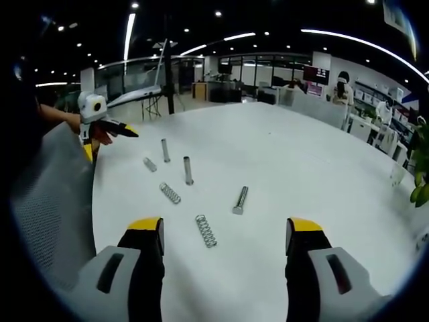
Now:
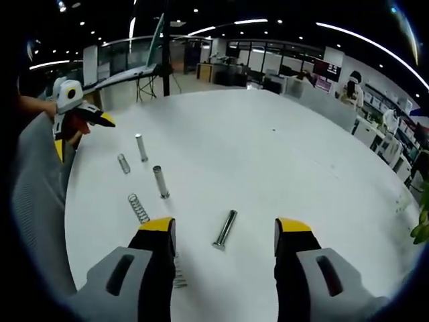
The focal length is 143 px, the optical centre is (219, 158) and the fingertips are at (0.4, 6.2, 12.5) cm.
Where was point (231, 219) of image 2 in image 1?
[245, 191]
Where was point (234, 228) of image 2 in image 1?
[247, 198]
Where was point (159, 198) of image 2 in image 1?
[185, 185]
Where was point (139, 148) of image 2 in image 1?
[163, 150]
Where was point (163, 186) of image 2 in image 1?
[189, 174]
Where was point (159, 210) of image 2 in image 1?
[186, 194]
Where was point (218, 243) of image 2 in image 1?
[238, 206]
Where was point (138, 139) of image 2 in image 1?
[163, 142]
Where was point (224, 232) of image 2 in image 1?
[241, 199]
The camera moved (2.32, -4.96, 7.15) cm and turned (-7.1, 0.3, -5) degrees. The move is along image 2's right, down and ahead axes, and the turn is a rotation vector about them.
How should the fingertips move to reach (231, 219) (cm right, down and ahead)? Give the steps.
Same point in image 1: (245, 191)
Lens distortion: small
With the camera's turn undone = (245, 191) rotated by (7.1, -0.3, 5) degrees = (242, 175)
Disparity in y = 175 - 219 = -44 px
Pixels from centre = 175 - 158 = 17 px
Depth = (focal length * move down - pixels from centre * move ahead) / disparity = (143 * (-4.96) - 17 * 7.15) / (-44) = (-709.28 - 121.55) / (-44) = -830.83 / (-44) = 18.9 cm
Right of the camera ~ 1.7 cm
Down from the camera ~ 8.6 cm
Offset = (right, down, depth) - fingertips = (1.7, 8.6, 18.9) - (0.4, 6.2, 12.5) = (1.3, 2.4, 6.4) cm
Would the fingertips close on that exact spot? no
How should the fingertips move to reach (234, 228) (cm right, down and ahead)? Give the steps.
Same point in image 1: (247, 198)
Lens distortion: too large to triangulate
Estimated depth ~ 17.8 cm
Right of the camera ~ 2.0 cm
Down from the camera ~ 9.5 cm
Offset = (right, down, depth) - fingertips = (2.0, 9.5, 17.8) - (0.4, 6.2, 12.5) = (1.6, 3.3, 5.3) cm
Would the fingertips close on that exact spot? no
